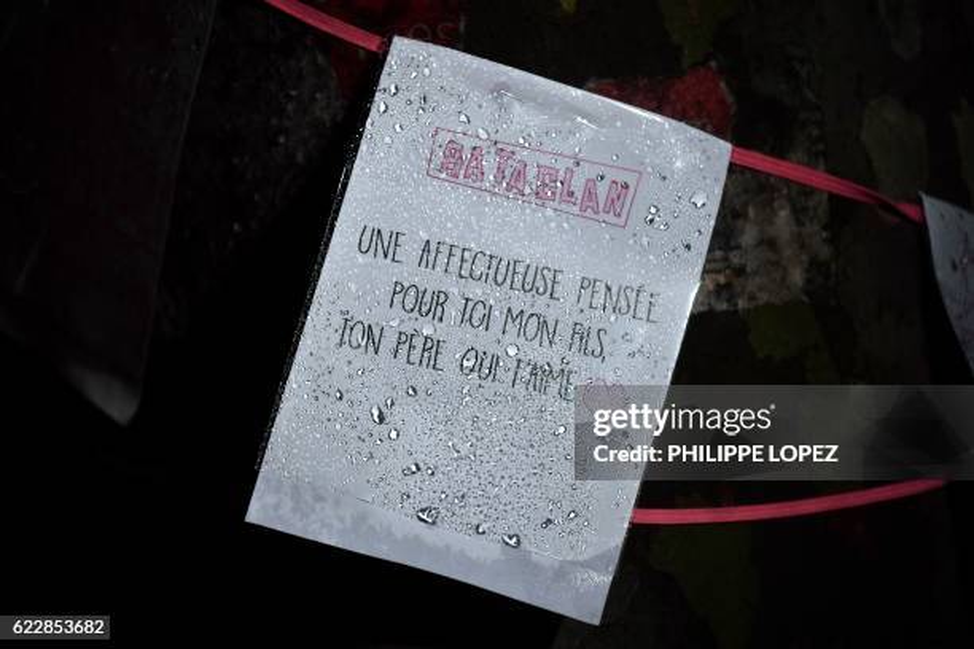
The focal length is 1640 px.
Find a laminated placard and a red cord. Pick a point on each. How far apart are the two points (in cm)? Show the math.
Laminated placard: at (486, 325), depth ≈ 64.4 cm
Red cord: at (782, 505), depth ≈ 70.9 cm
Difference across the image ≈ 15.0 cm
Depth difference = 70.9 − 64.4 = 6.5 cm
Total distance = √(difference across the image² + depth difference²) = √(15.0² + 6.5²) = 16.3 cm
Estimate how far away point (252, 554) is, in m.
0.679
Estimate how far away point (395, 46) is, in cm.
63.9
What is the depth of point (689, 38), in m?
0.688
